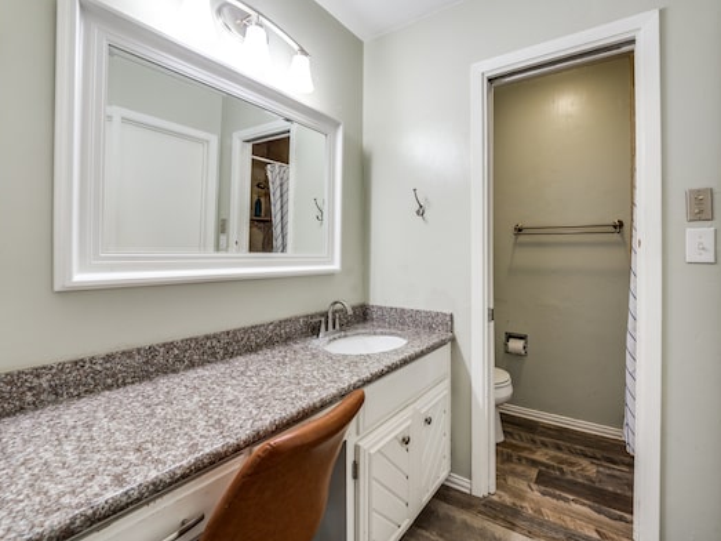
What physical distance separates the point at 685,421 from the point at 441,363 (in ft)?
2.92

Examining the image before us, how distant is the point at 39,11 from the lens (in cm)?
94

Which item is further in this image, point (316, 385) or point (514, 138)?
point (514, 138)

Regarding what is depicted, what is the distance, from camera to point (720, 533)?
113 centimetres

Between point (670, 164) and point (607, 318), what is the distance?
1.22 metres

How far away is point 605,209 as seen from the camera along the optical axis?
208 cm

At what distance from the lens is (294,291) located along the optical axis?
5.32 ft

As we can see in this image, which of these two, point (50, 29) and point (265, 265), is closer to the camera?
point (50, 29)

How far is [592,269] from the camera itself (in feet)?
7.01

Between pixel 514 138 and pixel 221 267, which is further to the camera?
pixel 514 138

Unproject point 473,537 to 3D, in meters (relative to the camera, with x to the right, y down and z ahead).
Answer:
(0.46, 1.06, 1.40)

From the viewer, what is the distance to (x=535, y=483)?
1.70m

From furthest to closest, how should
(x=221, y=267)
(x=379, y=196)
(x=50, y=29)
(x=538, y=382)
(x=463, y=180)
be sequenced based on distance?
(x=538, y=382) → (x=379, y=196) → (x=463, y=180) → (x=221, y=267) → (x=50, y=29)

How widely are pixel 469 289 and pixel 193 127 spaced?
1296 millimetres

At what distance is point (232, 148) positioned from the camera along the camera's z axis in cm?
137

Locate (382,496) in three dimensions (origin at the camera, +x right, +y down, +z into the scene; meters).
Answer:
(0.08, 0.76, 1.20)

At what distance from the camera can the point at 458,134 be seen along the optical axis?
64.5 inches

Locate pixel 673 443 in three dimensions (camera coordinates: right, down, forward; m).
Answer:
(1.13, 0.62, 1.19)

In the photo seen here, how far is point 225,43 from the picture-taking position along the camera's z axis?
1.31 metres

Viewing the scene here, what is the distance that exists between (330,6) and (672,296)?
1.96 metres

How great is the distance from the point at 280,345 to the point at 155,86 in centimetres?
102

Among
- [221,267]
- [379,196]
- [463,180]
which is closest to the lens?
[221,267]

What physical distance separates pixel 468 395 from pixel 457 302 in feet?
1.44
